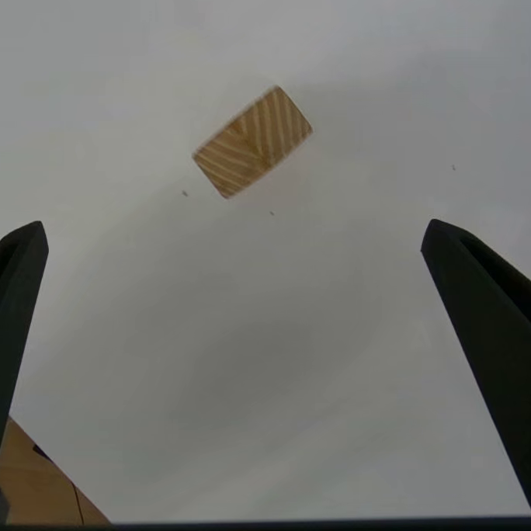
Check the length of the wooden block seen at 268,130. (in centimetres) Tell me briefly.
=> Around 4.8 centimeters long.
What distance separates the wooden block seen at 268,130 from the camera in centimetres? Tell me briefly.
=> About 20.2 centimeters from the camera.
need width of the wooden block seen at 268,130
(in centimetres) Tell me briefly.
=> 2.4 centimeters or so.
